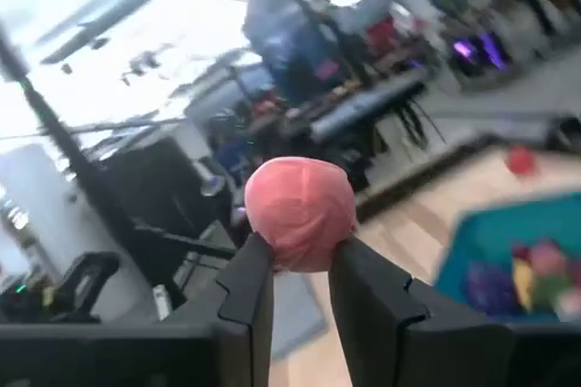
Which direction, right or left as seen in the image, should the ball be nudged to get it farther from the tupperware? Answer in JSON.
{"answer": "left"}
Scanning the image right to left, which of the ball or the tupperware would the arm reach last? Answer in JSON.
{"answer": "the ball"}
